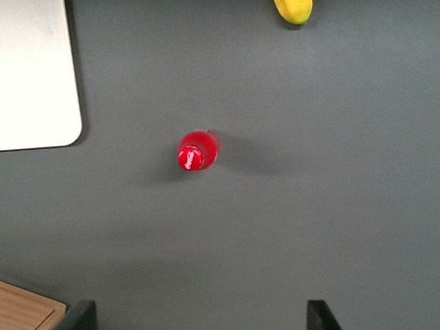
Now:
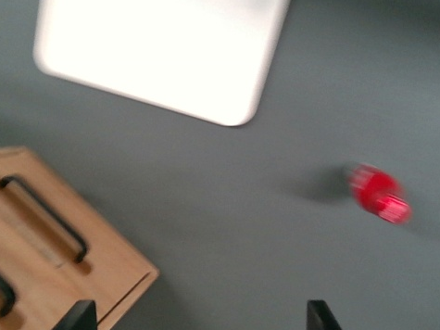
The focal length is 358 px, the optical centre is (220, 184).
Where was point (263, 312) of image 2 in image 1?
[176, 301]
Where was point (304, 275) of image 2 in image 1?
[194, 251]
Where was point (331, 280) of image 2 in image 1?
[219, 245]
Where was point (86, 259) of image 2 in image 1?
out of view
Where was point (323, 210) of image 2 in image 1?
[183, 186]
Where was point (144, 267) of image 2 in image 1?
[48, 306]
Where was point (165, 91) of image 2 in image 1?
out of view
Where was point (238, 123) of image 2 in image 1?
[76, 138]
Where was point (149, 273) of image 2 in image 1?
[54, 310]
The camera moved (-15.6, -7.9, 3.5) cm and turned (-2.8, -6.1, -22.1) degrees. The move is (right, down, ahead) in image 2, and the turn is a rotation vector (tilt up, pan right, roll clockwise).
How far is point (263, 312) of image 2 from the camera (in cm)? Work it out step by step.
Match in image 1: (176, 301)
Lens distortion: small
With the camera's turn undone = (176, 301) rotated by (2.8, 6.1, 22.1) degrees = (177, 264)
Shift in x = 177 - 263 = -86 px
Pixels from centre = 177 - 220 = -43 px
Depth = (focal length * move right - pixels from centre * move ahead) / shift = (358 * (-15.6) - (-43) * 3.5) / (-86) = (-5584.8 - (-150.5)) / (-86) = -5434.3 / (-86) = 63.2 cm
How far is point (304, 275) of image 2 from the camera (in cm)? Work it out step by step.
Match in image 1: (194, 251)
Lens distortion: small
With the camera's turn undone = (194, 251) rotated by (2.8, 6.1, 22.1) degrees = (212, 226)
Shift in x = 212 - 304 = -92 px
Pixels from centre = 212 - 220 = -8 px
Depth = (focal length * move right - pixels from centre * move ahead) / shift = (358 * (-15.6) - (-8) * 3.5) / (-92) = (-5584.8 - (-28)) / (-92) = -5556.8 / (-92) = 60.4 cm
